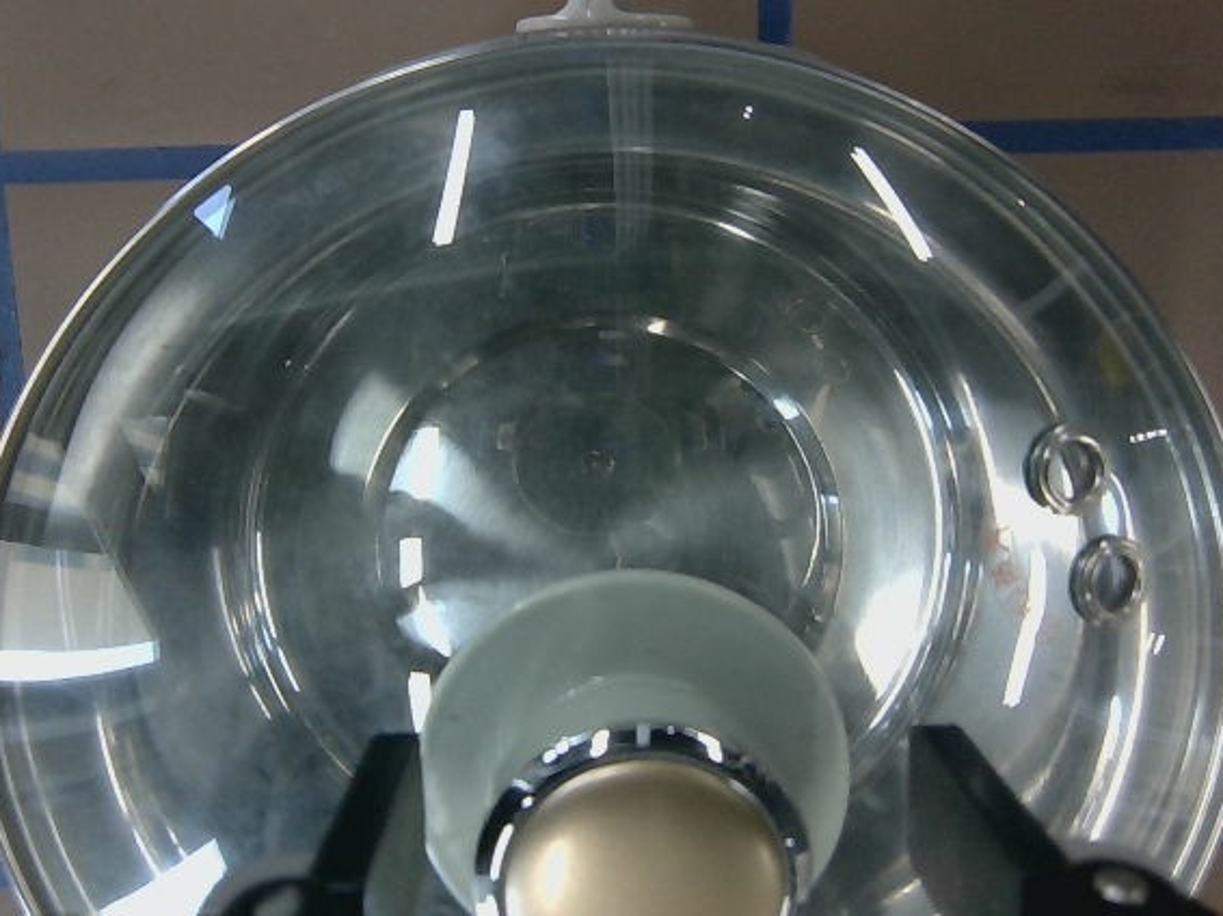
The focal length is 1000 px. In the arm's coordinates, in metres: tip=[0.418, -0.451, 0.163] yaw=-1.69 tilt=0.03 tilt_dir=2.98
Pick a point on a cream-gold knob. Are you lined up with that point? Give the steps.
Cream-gold knob: pixel (647, 834)
Where the gripper would land: (661, 766)
Gap right in the image ~ -0.005 m
Gap up in the image ~ 0.005 m, ignoring height (the point only appears below the landing spot because of the viewpoint)
Image right, in the arm's axes = (cos(yaw), sin(yaw)) = (cos(-1.69), sin(-1.69)) = (-0.119, -0.993)
Image up, in the arm's axes = (-sin(yaw), cos(yaw)) = (0.993, -0.119)
Move = gap right * image right + gap up * image up = -0.005 * (-0.119, -0.993) + 0.005 * (0.993, -0.119) = (0.006, 0.004) m
Goal = tip + move = (0.418, -0.451) + (0.006, 0.004) = (0.424, -0.447) m
Distance to move = sqrt(0.006**2 + 0.004**2) = 0.007 m
Lined up (within 0.02 m)? 0.007 < 0.02, so yes
